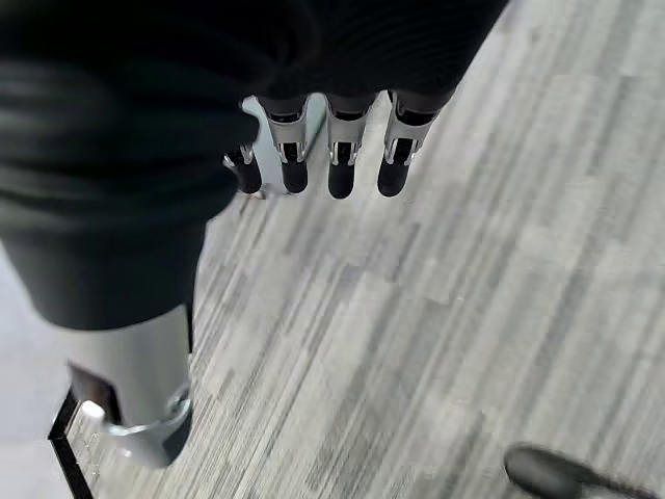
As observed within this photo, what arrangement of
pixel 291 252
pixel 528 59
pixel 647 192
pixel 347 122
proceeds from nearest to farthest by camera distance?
pixel 347 122, pixel 647 192, pixel 528 59, pixel 291 252

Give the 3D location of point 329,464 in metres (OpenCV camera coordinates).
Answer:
(0.026, 0.407, 0.674)

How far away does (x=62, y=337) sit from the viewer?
0.205ft

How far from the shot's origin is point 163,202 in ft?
0.20

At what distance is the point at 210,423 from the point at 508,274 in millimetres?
796

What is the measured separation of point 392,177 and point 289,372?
0.68 metres

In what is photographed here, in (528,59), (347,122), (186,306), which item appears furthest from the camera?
(528,59)

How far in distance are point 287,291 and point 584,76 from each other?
2.279 ft

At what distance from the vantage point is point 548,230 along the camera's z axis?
53.4 cm

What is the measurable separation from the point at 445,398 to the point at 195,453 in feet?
2.26

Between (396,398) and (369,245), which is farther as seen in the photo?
(369,245)

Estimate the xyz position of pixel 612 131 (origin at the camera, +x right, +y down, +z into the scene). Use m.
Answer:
(0.460, -0.207, 0.512)

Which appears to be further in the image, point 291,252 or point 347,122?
point 291,252

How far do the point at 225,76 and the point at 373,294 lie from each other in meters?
0.65

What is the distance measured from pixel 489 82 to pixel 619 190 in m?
0.30

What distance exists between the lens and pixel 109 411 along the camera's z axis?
0.242 ft

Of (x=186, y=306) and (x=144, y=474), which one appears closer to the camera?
(x=186, y=306)

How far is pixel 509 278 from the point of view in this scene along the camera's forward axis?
1.814 ft

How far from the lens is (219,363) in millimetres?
897

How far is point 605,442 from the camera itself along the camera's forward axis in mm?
454

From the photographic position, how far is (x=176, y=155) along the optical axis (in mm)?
60

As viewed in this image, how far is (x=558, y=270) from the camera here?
518mm

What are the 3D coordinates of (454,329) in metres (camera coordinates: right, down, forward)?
(0.244, 0.114, 0.586)
